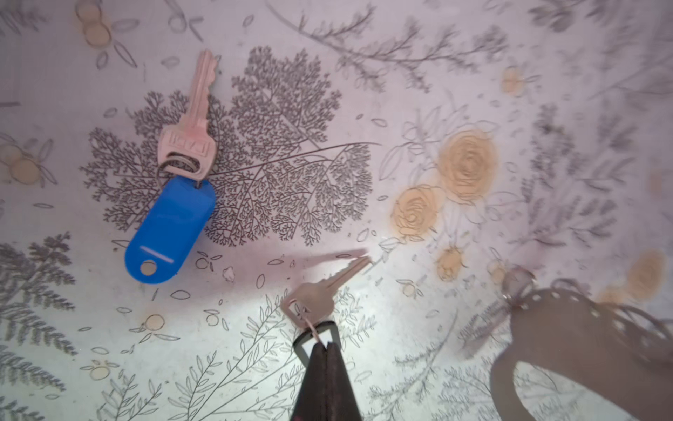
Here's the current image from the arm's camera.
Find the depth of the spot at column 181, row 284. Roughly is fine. 0.12 m from the camera.
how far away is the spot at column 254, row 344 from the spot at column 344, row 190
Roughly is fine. roughly 0.09 m
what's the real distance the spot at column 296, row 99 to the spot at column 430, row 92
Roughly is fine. About 0.07 m.
